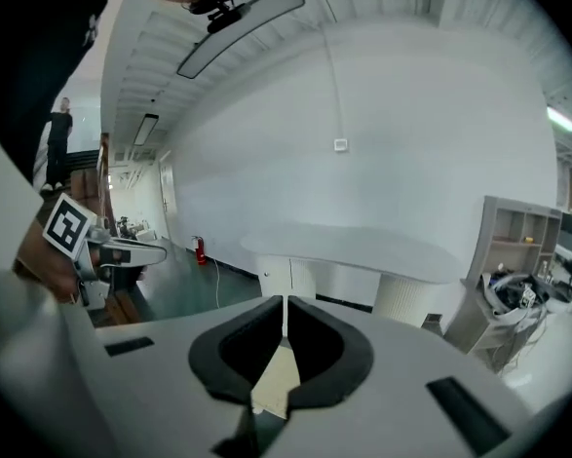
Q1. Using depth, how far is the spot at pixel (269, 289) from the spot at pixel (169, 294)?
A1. I'd say 146 centimeters.

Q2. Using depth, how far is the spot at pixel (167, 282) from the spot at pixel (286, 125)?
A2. I'd say 231 centimeters.

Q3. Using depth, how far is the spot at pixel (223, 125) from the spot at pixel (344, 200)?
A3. I'd say 145 centimeters.

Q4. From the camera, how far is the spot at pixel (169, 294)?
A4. Somewhere near 139 centimeters.

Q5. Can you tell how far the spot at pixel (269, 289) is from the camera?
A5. The spot at pixel (269, 289) sits about 83 centimeters away.

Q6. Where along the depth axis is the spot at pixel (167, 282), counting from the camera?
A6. Roughly 162 centimeters.

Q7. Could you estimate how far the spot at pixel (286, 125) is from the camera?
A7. It's about 97 centimeters away.

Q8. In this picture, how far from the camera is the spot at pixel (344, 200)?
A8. Close to 91 centimeters.

